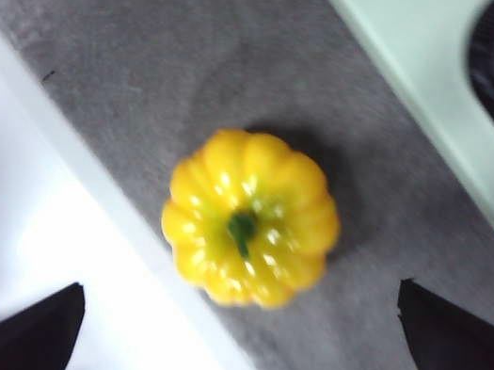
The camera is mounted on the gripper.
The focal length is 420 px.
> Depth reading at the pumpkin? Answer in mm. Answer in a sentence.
It's about 177mm away.
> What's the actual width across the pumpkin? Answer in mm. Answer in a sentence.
I'd say 74mm.
